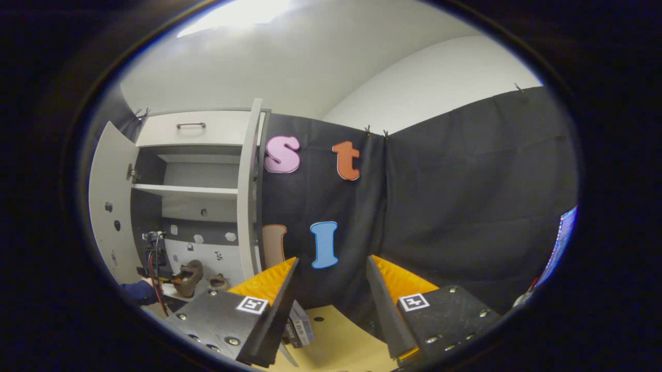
Q: I'm trying to tell which is farther from the camera, the spot at pixel x=407, y=240 or the spot at pixel x=321, y=68.
A: The spot at pixel x=321, y=68.
Q: Which is closest to the camera between the spot at pixel x=220, y=103 and the spot at pixel x=285, y=207?
A: The spot at pixel x=285, y=207.
Q: How far is it from the spot at pixel x=281, y=81 over to the spot at pixel x=321, y=68?
A: ~58 cm.
Q: Tell me the distance from the viewpoint to the spot at pixel x=281, y=81.
A: ~171 cm.
Q: Determine whether the spot at pixel x=425, y=117 is positioned farther from the camera than the spot at pixel x=320, y=105.
A: No.
Q: What is the distance between the spot at pixel x=320, y=105 and the spot at pixel x=407, y=240, measured point to point?
A: ~257 cm.
